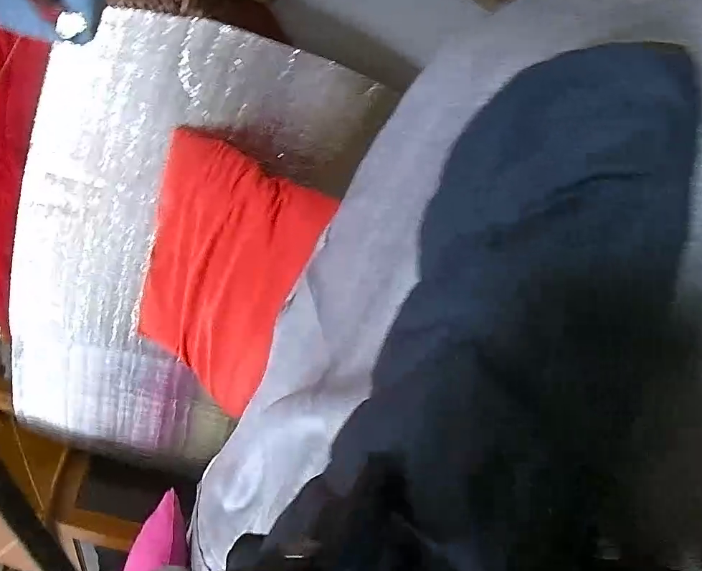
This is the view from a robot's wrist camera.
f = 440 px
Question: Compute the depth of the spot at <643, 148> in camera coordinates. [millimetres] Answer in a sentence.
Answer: From the lens, the spot at <643, 148> is about 100 millimetres away.

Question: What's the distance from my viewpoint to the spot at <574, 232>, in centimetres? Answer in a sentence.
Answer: Relative to the camera, the spot at <574, 232> sits at a depth of 10.9 centimetres.

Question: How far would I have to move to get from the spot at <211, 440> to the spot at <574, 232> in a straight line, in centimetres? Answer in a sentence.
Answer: The estimated distance from the spot at <574, 232> to the spot at <211, 440> is 107.5 centimetres.

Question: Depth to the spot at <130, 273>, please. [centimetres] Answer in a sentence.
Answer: From the lens, the spot at <130, 273> is about 80.1 centimetres away.

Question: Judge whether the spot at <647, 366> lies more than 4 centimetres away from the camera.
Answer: Yep

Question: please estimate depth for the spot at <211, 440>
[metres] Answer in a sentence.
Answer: Measured from the camera, the spot at <211, 440> is 1.020 metres away.

